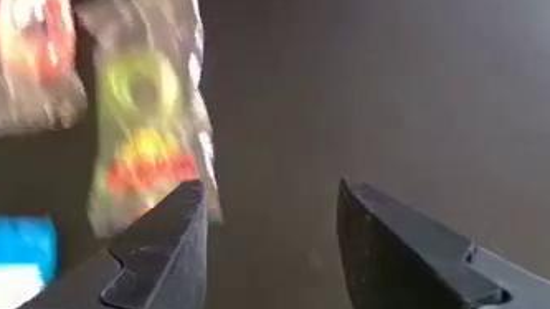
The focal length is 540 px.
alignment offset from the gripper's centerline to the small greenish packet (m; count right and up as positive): [-0.037, +0.000]
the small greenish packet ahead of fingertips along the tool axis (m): 0.052
